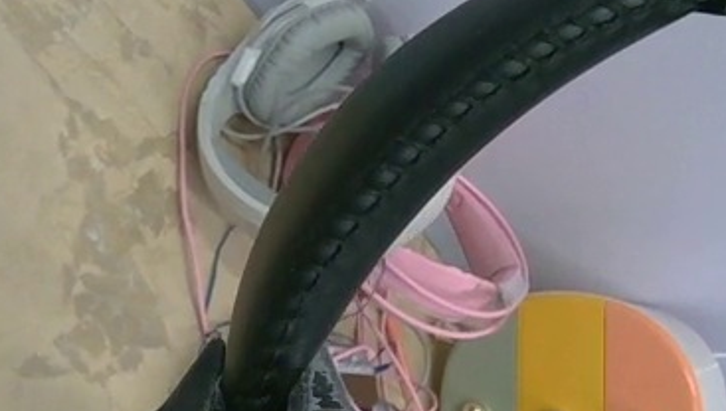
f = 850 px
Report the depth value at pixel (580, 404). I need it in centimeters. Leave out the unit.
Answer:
76.1
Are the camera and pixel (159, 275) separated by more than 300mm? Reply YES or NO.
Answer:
YES
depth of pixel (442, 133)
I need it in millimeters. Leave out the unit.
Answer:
103
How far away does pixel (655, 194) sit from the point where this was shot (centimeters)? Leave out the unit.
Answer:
76.5
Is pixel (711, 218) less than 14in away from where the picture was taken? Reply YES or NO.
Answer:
NO
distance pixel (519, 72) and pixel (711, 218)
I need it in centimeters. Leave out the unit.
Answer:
72.7
